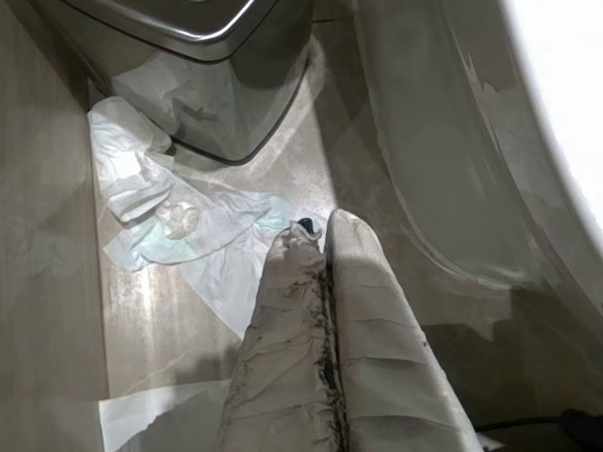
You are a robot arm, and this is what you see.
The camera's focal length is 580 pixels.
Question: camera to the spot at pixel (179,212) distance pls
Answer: Looks like 68.3 centimeters.

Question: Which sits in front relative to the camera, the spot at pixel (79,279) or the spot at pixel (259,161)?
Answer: That would be the spot at pixel (79,279).

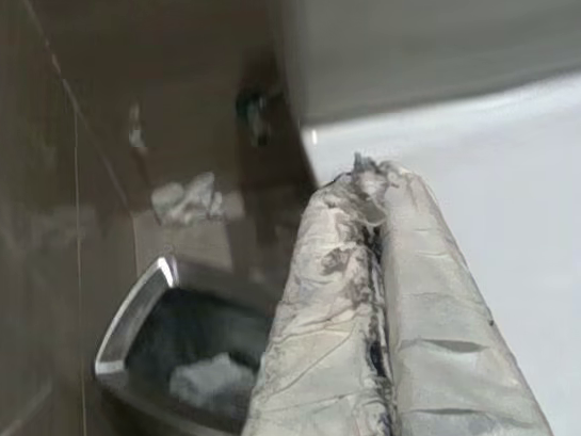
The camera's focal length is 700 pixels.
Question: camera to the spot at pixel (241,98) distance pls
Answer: Looks like 110.1 centimeters.

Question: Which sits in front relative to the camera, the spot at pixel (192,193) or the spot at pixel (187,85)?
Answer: That would be the spot at pixel (187,85).

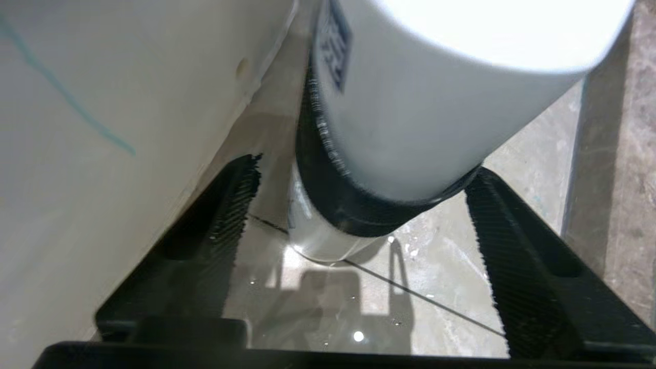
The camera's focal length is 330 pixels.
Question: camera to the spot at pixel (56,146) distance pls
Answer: Looks like 12.9 centimeters.

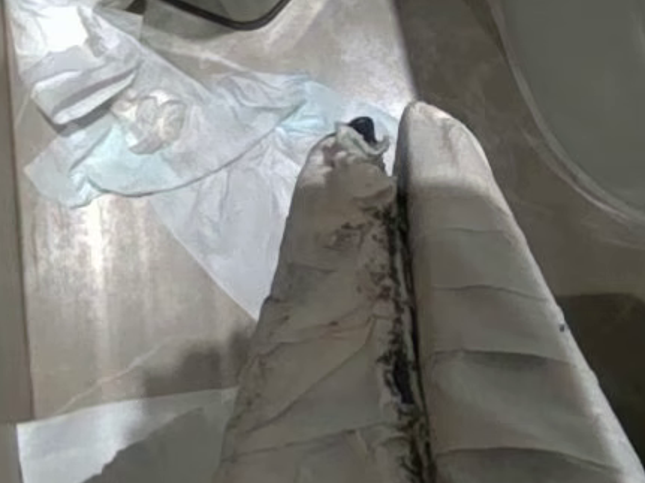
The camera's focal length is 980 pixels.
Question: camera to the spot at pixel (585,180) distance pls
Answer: Looks like 72.4 centimeters.

